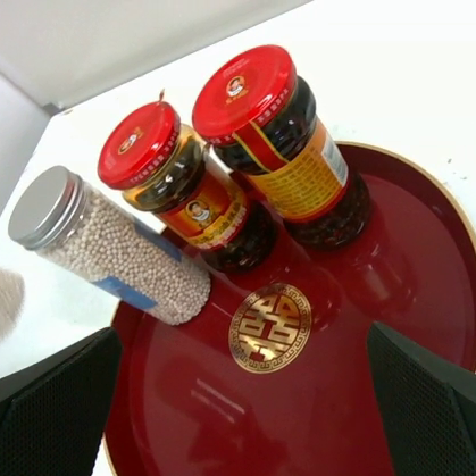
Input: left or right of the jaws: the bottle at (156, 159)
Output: Left
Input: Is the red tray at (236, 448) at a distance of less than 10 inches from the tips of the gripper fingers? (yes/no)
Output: Yes
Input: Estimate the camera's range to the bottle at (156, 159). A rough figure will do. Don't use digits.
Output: Ten inches
